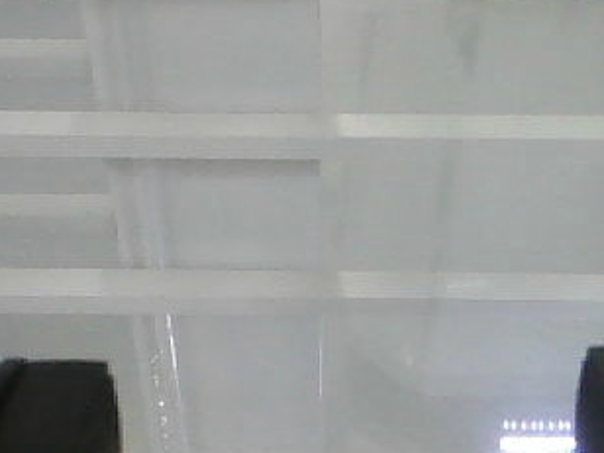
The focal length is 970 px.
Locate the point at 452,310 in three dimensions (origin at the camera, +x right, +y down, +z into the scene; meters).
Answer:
(0.061, 0.034, 0.389)

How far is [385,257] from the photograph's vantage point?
368 mm

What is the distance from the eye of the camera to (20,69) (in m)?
0.357

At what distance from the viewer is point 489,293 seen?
37.6 centimetres

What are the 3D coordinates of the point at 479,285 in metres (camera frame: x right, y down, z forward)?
(0.069, 0.023, 0.375)

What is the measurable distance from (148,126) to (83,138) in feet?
0.091

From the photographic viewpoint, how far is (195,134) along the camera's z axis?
34.1cm

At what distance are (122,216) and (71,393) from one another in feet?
0.869

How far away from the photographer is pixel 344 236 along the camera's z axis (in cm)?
36.2

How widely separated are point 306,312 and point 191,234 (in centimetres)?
5.8

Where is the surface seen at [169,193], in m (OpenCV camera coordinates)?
(-0.048, -0.012, 0.358)

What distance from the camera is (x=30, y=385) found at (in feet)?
0.374

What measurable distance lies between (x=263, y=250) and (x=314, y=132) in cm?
6.3

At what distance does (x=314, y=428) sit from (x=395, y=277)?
0.361 feet

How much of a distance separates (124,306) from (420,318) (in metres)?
0.117

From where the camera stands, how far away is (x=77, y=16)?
1.129 feet

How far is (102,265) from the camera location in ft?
1.211

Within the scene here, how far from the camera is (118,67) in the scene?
1.144ft
